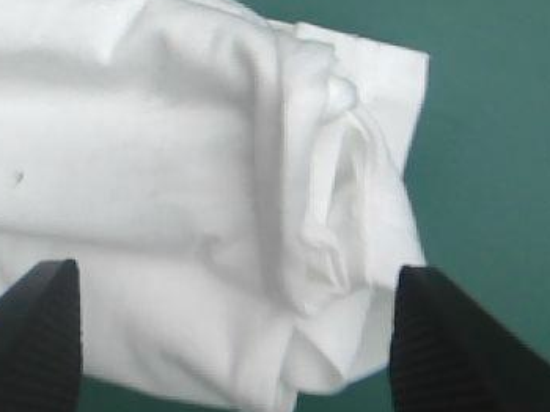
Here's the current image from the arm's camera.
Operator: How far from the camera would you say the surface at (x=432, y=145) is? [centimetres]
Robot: 22 centimetres
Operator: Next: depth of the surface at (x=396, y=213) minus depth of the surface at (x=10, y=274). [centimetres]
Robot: -4 centimetres
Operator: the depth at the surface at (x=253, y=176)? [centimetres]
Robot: 19 centimetres
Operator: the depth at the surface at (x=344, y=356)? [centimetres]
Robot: 20 centimetres
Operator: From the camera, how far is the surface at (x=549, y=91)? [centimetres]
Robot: 22 centimetres
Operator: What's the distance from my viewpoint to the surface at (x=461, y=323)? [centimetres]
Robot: 10 centimetres
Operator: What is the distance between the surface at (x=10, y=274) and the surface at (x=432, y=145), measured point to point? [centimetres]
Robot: 13 centimetres
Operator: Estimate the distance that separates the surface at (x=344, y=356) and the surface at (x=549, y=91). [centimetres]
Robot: 9 centimetres
